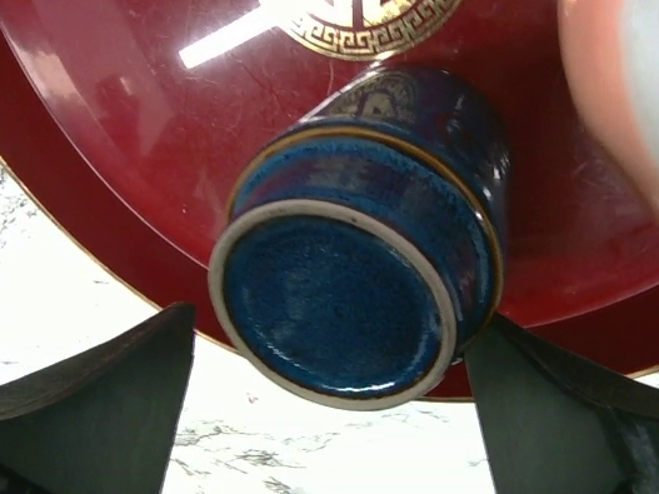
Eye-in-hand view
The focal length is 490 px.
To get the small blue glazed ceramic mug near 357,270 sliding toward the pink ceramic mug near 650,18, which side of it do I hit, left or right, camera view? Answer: left
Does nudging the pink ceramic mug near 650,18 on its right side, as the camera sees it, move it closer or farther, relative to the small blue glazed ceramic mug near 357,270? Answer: closer
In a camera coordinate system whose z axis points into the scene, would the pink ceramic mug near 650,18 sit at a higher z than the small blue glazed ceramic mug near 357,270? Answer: no
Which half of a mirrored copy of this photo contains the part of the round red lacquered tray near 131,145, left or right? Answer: right
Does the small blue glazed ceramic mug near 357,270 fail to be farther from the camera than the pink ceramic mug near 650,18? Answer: no
